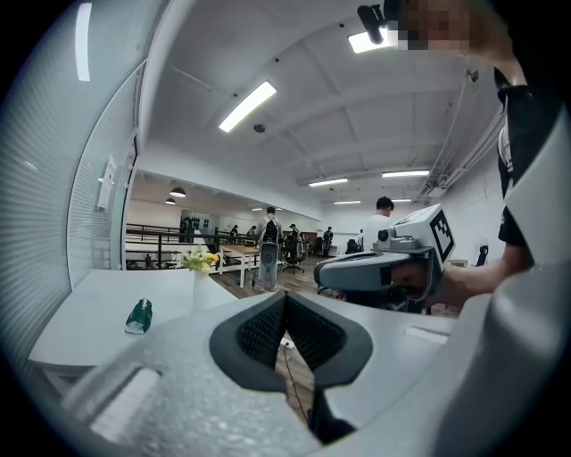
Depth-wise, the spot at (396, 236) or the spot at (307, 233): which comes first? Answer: the spot at (396, 236)
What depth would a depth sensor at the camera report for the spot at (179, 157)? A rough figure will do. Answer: approx. 2.2 m
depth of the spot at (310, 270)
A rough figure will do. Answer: approx. 4.3 m
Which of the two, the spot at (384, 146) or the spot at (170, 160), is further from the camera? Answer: the spot at (384, 146)
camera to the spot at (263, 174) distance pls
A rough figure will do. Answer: approx. 4.1 m
